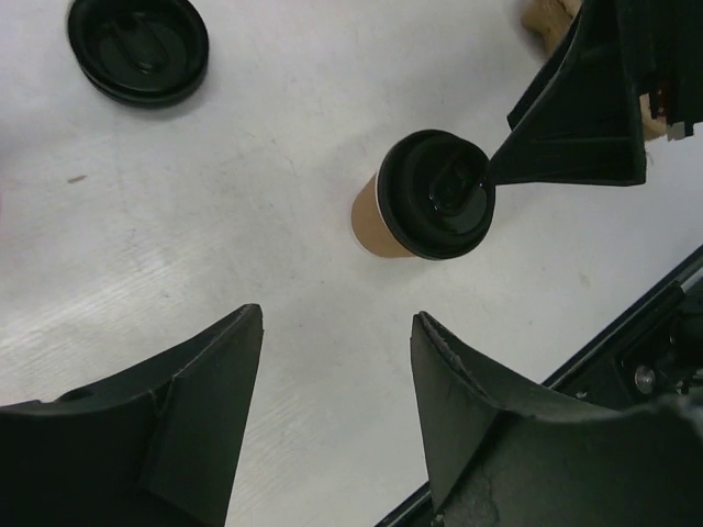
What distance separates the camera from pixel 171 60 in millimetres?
316

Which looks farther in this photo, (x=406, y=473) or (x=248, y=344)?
(x=406, y=473)

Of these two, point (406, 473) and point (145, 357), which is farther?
point (406, 473)

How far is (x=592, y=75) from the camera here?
0.617 ft

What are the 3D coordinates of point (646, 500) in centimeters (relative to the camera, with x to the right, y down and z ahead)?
(2.5, 1.9, 3.6)

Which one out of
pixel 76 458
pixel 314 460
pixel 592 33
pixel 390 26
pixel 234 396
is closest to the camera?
pixel 76 458

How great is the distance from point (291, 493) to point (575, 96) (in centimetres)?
32.2

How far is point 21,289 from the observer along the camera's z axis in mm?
283

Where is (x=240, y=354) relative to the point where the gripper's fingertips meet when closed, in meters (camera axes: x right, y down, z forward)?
(-0.026, 0.007, -0.027)

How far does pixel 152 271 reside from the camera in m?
0.312

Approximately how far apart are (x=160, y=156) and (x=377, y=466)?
0.300 metres

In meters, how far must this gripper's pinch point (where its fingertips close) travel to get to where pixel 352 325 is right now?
0.215

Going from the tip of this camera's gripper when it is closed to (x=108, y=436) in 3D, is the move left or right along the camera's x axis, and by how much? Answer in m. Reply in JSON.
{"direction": "left", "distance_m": 0.027}

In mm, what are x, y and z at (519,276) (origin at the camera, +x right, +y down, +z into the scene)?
(168, 8, 427)

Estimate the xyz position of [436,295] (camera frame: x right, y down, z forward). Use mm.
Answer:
(79, 25, 393)

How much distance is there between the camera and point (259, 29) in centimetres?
36.1

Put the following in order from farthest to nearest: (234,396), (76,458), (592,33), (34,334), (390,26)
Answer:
(390,26)
(34,334)
(592,33)
(234,396)
(76,458)

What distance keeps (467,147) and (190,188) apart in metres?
0.205

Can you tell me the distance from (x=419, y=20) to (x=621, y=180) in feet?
0.979

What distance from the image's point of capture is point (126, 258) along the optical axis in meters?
0.307

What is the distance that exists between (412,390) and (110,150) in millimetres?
305

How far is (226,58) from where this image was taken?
349 mm

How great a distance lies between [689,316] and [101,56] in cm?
61.3

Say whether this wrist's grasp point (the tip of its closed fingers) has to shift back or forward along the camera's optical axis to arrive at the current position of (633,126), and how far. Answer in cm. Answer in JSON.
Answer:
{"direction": "forward", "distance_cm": 4.0}

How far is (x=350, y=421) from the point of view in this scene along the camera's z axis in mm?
353

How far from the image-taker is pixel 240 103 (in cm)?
34.9

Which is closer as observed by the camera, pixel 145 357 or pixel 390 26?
pixel 145 357
